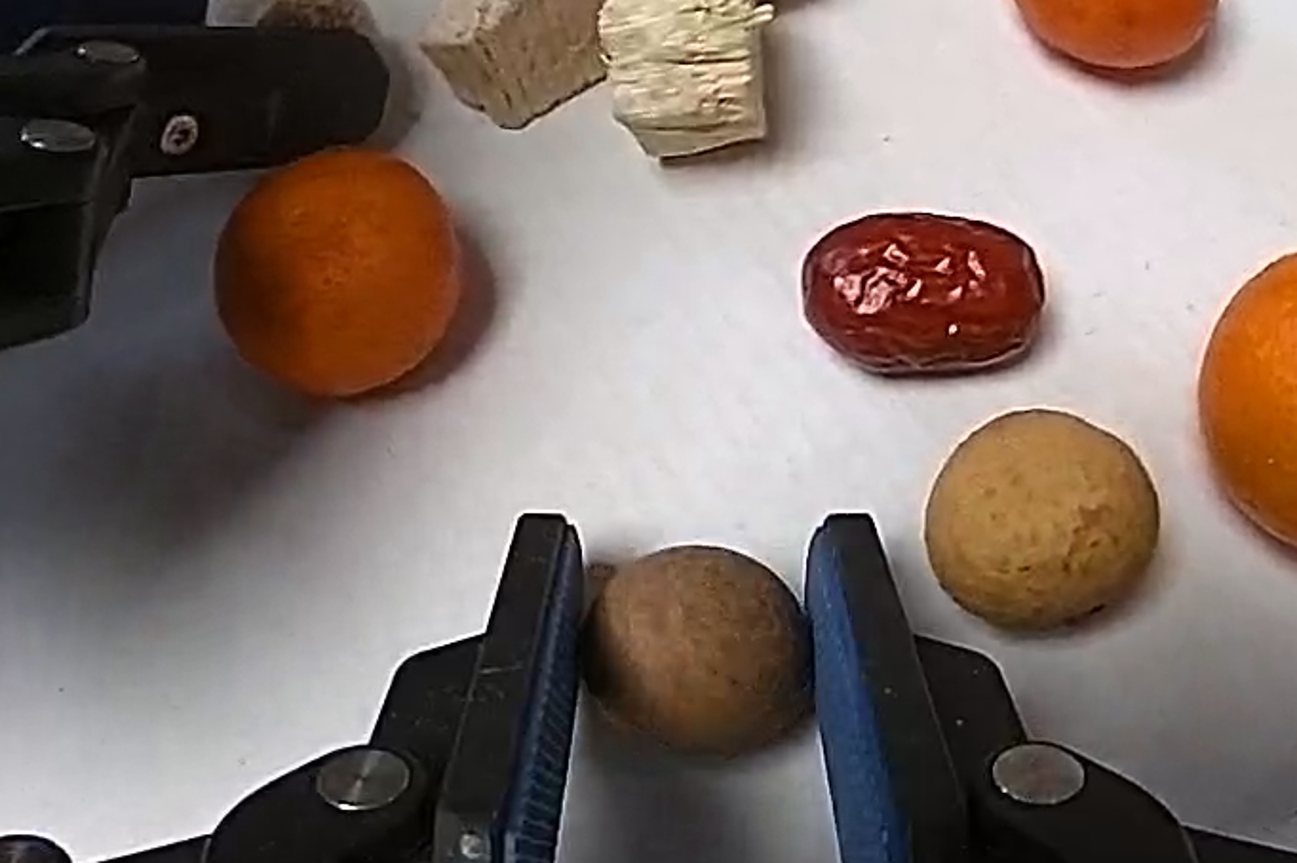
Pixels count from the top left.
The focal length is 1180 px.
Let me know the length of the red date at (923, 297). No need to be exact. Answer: 3 cm
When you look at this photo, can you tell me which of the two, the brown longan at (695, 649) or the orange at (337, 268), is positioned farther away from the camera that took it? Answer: the orange
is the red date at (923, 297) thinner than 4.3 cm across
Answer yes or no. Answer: yes
